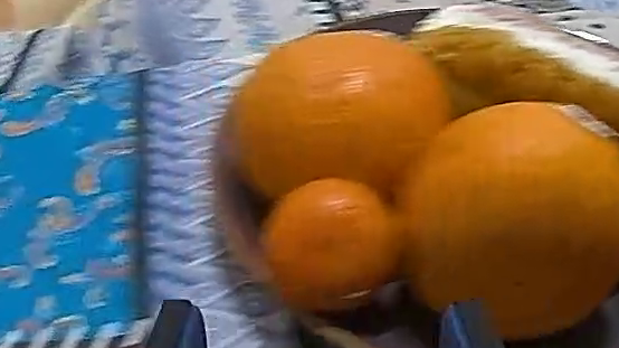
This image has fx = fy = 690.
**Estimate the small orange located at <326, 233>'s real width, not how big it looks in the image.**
3.4 centimeters

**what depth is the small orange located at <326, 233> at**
16.5 centimeters

